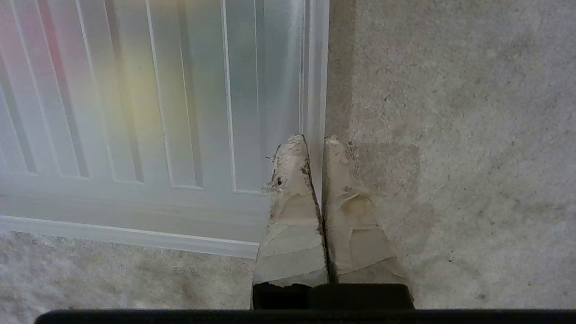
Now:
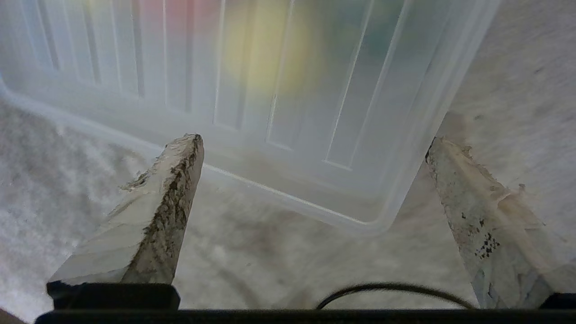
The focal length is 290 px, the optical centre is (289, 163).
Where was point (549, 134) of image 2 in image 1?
[410, 151]
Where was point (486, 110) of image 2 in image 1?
[357, 135]
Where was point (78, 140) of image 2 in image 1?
out of view
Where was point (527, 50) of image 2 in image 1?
[373, 84]
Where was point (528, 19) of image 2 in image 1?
[367, 59]
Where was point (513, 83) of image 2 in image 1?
[371, 111]
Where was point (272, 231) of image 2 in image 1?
[193, 275]
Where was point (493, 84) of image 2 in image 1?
[356, 113]
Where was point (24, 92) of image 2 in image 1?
out of view
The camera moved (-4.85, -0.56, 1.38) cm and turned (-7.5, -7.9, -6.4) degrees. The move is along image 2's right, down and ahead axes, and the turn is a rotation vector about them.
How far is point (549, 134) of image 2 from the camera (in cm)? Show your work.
Match in image 1: (410, 151)
Lens distortion: small
With the camera's turn undone = (410, 151) rotated by (7.5, 7.9, 6.4) degrees = (465, 127)
Shift in x = 465 - 549 = -84 px
Pixels from centre = 465 - 289 = 176 px
Depth = (focal length * move right - pixels from centre * move ahead) / shift = (290 * (-4.85) - 176 * 1.38) / (-84) = (-1406.5 - 242.88) / (-84) = -1649.38 / (-84) = 19.6 cm
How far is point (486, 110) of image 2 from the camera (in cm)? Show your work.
Match in image 1: (357, 135)
Lens distortion: small
With the camera's turn undone = (357, 135) rotated by (7.5, 7.9, 6.4) degrees = (408, 105)
Shift in x = 408 - 486 = -78 px
Pixels from centre = 408 - 289 = 119 px
Depth = (focal length * move right - pixels from centre * move ahead) / shift = (290 * (-4.85) - 119 * 1.38) / (-78) = (-1406.5 - 164.22) / (-78) = -1570.72 / (-78) = 20.1 cm
